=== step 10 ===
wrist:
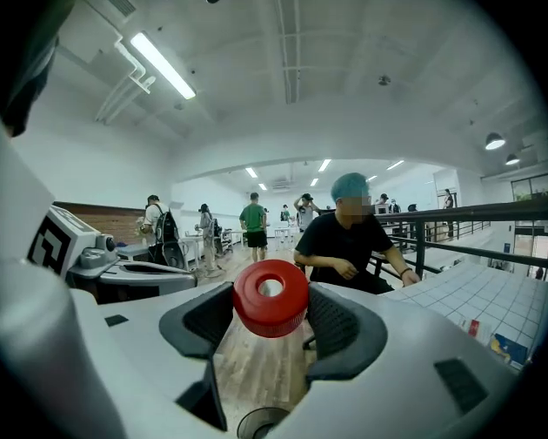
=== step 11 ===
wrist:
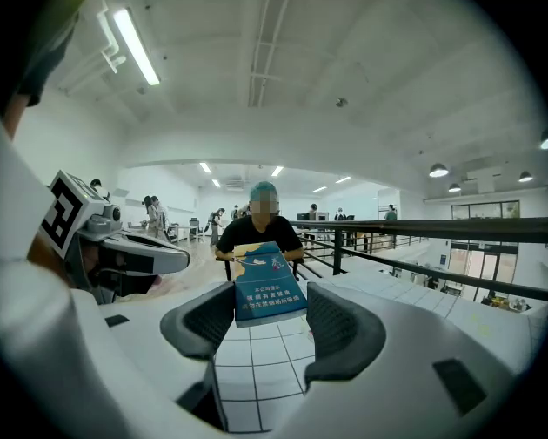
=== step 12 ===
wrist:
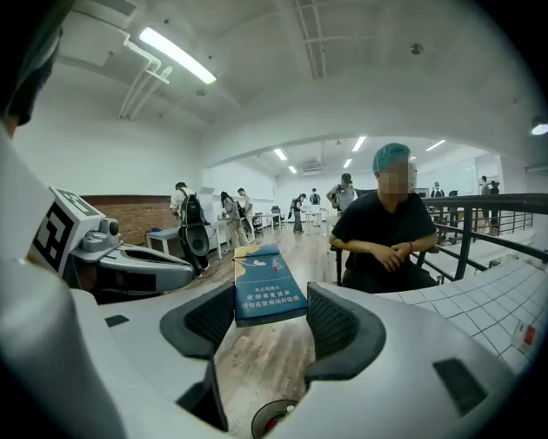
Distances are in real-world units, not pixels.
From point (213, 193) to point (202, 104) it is 2.1m.
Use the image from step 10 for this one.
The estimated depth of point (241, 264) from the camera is 3.1m.
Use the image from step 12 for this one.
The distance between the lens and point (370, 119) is 1.6m.
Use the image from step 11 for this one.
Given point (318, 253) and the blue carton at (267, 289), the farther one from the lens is point (318, 253).
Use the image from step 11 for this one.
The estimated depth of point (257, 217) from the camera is 0.9m.
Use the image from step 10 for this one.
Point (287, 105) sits 2.1m from the camera.
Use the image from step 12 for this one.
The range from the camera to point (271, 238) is 4.3m.
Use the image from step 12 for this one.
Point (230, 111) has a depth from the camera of 2.3m.
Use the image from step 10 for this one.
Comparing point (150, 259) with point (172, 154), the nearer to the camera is point (150, 259).
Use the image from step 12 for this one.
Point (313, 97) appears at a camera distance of 1.8m.
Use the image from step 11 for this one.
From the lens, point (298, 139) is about 2.5m away.
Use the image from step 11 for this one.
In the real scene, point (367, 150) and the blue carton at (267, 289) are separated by 4.2m, point to point.
